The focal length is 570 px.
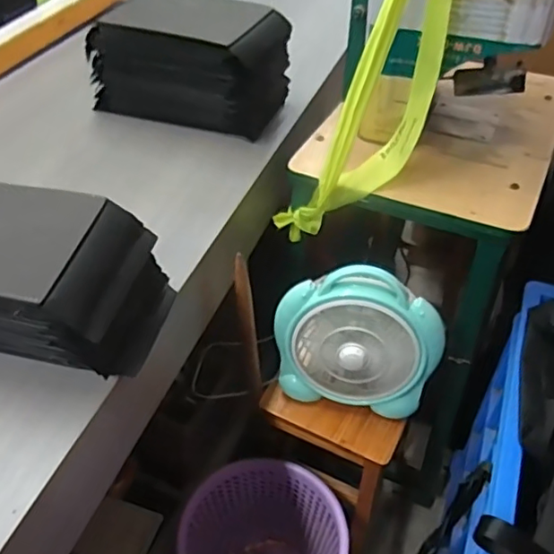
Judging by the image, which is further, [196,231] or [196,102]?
[196,102]

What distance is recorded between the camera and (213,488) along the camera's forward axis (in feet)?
3.196

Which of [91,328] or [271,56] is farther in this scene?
[271,56]

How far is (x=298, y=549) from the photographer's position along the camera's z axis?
113.5 cm

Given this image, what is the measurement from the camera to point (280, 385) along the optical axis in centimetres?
91.5

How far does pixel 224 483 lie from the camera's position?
985mm

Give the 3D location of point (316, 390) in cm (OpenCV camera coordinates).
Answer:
(6.3, 18.1, 89.8)

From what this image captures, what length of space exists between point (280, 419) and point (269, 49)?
56.4cm

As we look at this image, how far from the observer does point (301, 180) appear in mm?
904

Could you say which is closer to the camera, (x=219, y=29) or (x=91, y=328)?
(x=91, y=328)

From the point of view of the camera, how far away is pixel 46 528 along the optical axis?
1.627ft

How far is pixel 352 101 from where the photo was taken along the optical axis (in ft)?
2.415

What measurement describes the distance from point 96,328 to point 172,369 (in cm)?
20.8

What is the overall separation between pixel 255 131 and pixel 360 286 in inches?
11.80

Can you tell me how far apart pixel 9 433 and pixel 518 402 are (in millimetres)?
588

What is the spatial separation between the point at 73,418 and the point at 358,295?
16.60 inches

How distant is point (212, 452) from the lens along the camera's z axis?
3.402ft

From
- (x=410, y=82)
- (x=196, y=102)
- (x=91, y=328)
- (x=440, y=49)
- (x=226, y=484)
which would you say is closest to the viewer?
(x=91, y=328)

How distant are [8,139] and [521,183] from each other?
788 mm

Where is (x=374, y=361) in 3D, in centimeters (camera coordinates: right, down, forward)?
(14.1, 12.4, 83.2)

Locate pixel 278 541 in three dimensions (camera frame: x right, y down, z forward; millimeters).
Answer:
(3, 544, 1141)

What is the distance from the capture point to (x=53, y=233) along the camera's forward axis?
1.837 feet

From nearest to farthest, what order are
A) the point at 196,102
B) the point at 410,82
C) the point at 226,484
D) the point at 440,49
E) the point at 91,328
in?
the point at 91,328
the point at 440,49
the point at 410,82
the point at 196,102
the point at 226,484
